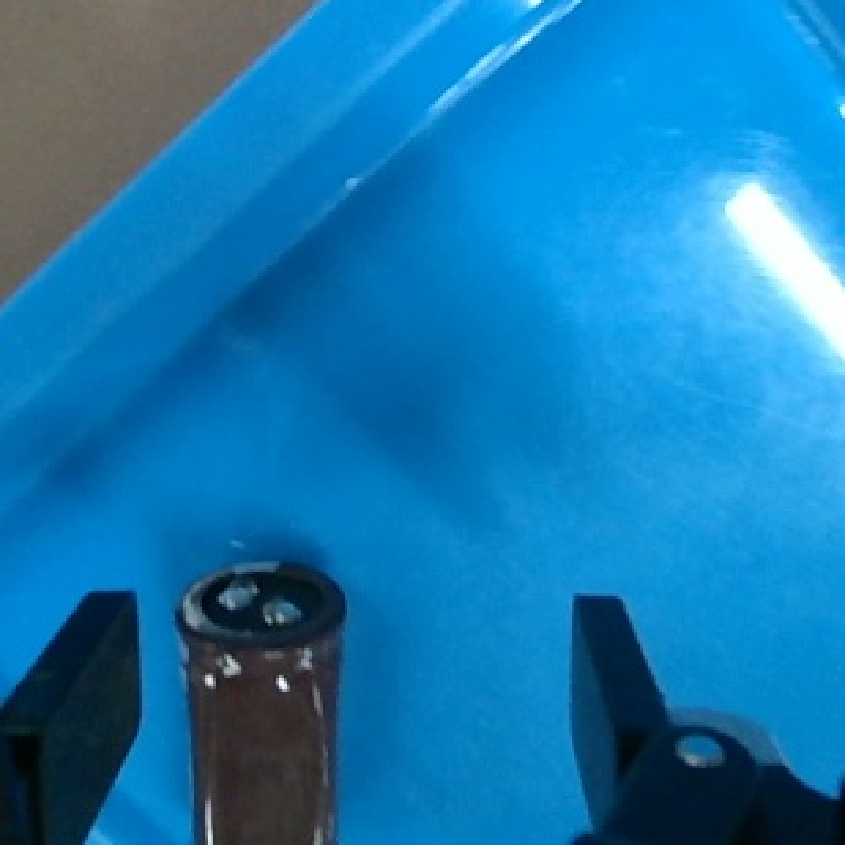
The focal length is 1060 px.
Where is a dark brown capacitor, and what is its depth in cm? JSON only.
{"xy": [261, 772], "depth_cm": 17.1}
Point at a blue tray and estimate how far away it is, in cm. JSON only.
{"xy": [685, 378], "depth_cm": 18.4}
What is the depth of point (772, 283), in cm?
17.9
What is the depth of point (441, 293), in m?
0.18
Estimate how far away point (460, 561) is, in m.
0.19
